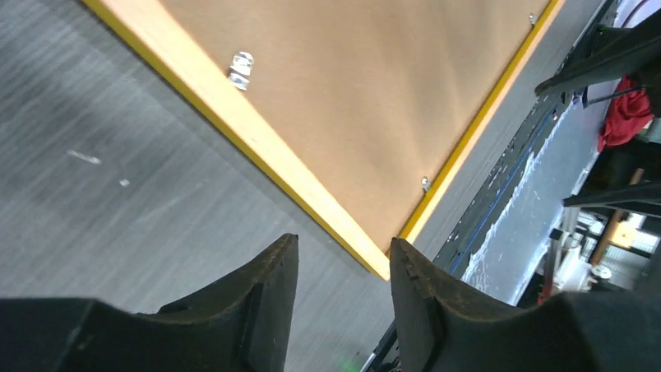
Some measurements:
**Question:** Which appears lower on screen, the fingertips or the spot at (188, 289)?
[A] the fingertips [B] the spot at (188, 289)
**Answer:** [B]

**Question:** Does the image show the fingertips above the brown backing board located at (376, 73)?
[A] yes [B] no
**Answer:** [B]

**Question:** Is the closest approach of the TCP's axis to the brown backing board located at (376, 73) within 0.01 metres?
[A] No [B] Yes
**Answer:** [A]

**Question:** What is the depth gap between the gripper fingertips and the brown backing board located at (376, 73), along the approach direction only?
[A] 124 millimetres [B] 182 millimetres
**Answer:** [A]

